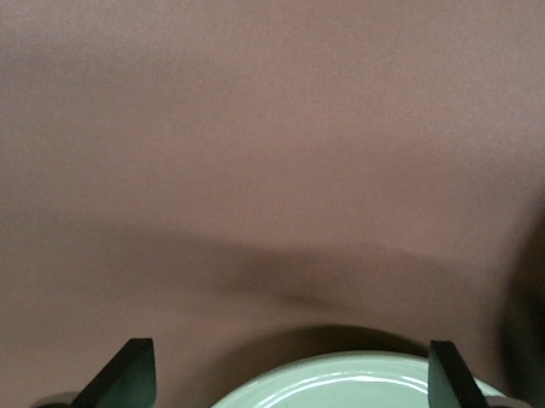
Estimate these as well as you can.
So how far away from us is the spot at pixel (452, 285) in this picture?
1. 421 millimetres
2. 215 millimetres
2
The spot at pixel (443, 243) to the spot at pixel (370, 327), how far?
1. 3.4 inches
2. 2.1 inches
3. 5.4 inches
2
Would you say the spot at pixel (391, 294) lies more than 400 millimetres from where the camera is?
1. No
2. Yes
1
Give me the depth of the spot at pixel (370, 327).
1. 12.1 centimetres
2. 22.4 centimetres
2
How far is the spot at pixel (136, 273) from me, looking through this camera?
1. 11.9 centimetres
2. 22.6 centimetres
2
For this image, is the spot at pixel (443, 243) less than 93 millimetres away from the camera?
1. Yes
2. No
2
